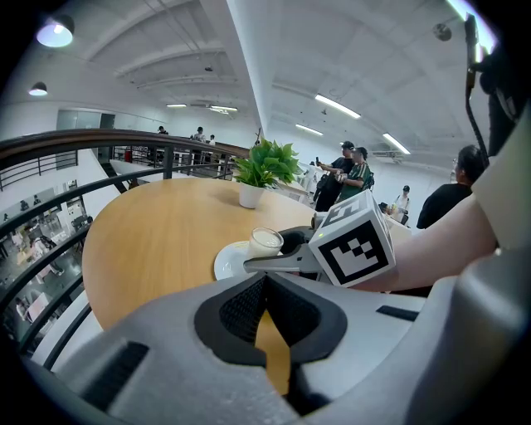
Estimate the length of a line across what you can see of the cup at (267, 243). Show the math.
Physical span ≈ 5.4 cm
Edges: (249, 243), (283, 243)
Apparent span = 283 − 249 = 34 px
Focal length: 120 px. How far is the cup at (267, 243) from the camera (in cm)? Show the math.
Depth = focal length × physical span ÷ apparent span = 120 × 5.4 ÷ 34 = 19.1 cm
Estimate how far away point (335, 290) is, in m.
0.068
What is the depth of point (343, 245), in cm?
9.9
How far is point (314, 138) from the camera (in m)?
5.052
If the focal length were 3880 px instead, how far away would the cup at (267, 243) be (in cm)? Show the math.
Depth = focal length × physical span ÷ apparent span = 3880 × 5.4 ÷ 34 = 616.2 cm
